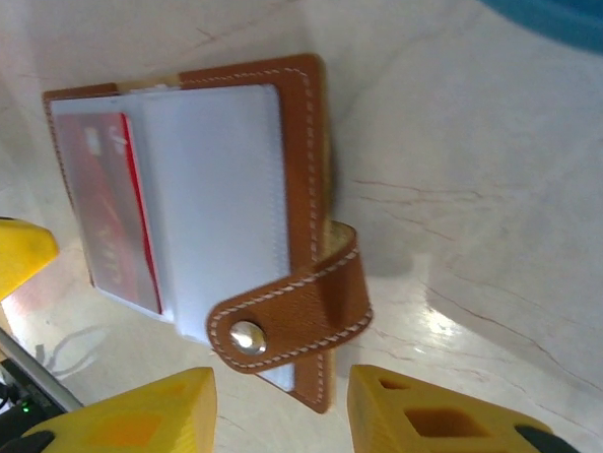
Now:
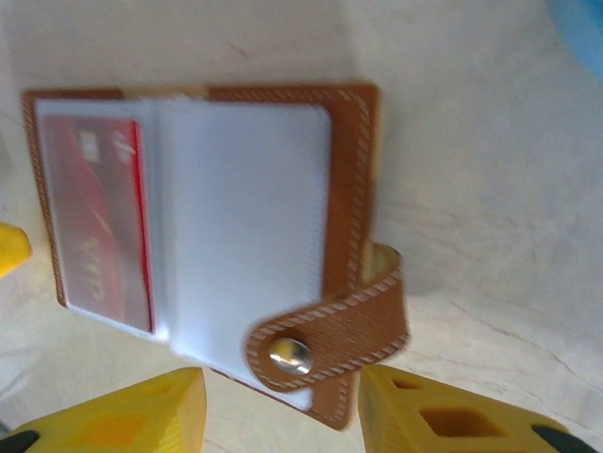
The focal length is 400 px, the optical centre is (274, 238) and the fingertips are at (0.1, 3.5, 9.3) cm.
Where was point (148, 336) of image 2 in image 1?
[159, 317]
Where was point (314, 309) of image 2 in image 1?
[266, 290]
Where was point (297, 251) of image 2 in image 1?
[262, 231]
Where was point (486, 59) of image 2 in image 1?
[435, 12]
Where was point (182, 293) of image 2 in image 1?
[176, 276]
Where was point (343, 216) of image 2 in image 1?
[300, 195]
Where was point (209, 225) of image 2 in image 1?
[191, 210]
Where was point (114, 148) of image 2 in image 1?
[111, 142]
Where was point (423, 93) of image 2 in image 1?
[375, 58]
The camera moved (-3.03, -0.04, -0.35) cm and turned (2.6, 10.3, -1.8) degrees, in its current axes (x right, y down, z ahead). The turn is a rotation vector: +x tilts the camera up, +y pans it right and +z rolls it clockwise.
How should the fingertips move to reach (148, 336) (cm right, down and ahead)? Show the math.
In image 1: (159, 317)
Lens distortion: small
Corrected for the turn = (159, 317) rotated by (-2.6, -10.3, 1.8) degrees = (71, 337)
Shift in x = 71 - 148 = -77 px
Pixels from centre = 71 - 274 = -203 px
Depth = (focal length * move right - pixels from centre * move ahead) / shift = (400 * (-3.03) - (-203) * (-0.35)) / (-77) = (-1212 - 71.05) / (-77) = -1283.05 / (-77) = 16.7 cm
Right of the camera = (x - centre x) * depth / focal length = (148 - 274) * 16.7 / 400 = -5.3 cm
Down from the camera = (y - centre y) * depth / focal length = (336 - 238) * 16.7 / 400 = 4.1 cm
From the fingertips = (right, down, depth) - fingertips = (-5.3, 4.1, 16.7) - (0.1, 3.5, 9.3) = (-5.4, 0.6, 7.4) cm
Between the fingers? no
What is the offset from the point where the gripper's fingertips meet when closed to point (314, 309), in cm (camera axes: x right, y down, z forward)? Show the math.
In image 1: (266, 290)
Lens distortion: small
Corrected for the turn = (266, 290) rotated by (-2.6, -10.3, 1.8) degrees = (191, 308)
Shift in x = 191 - 314 = -123 px
Pixels from centre = 191 - 274 = -83 px
Depth = (focal length * move right - pixels from centre * move ahead) / shift = (400 * (-3.03) - (-83) * (-0.35)) / (-123) = (-1212 - 29.05) / (-123) = -1241.05 / (-123) = 10.1 cm
Right of the camera = (x - centre x) * depth / focal length = (314 - 274) * 10.1 / 400 = 1.0 cm
Down from the camera = (y - centre y) * depth / focal length = (309 - 238) * 10.1 / 400 = 1.8 cm
From the fingertips = (right, down, depth) - fingertips = (1.0, 1.8, 10.1) - (0.1, 3.5, 9.3) = (0.9, -1.7, 0.8) cm
Between the fingers? maybe
